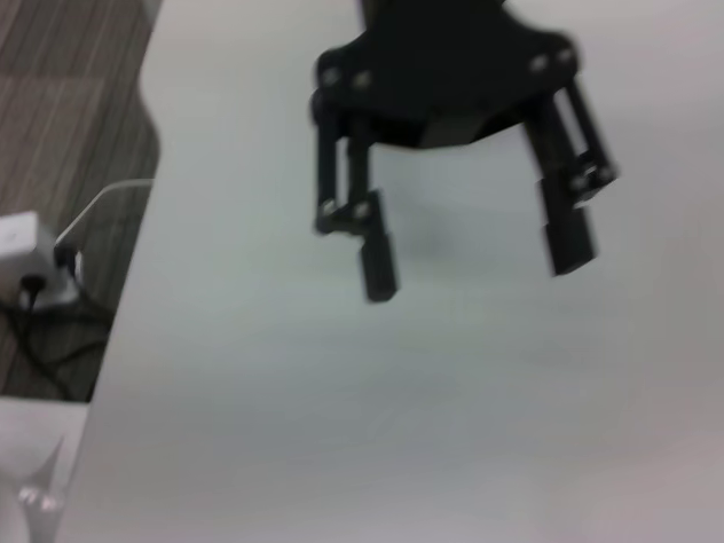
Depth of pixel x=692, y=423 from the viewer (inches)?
About 11.6 inches
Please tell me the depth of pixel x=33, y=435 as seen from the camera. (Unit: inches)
About 31.5 inches
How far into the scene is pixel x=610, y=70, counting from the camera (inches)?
About 15.3 inches
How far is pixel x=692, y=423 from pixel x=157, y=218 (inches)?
About 10.5 inches
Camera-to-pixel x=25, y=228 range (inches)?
About 42.3 inches
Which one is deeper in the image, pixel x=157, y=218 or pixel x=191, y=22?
Pixel x=191, y=22
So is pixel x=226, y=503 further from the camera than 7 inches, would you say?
Yes
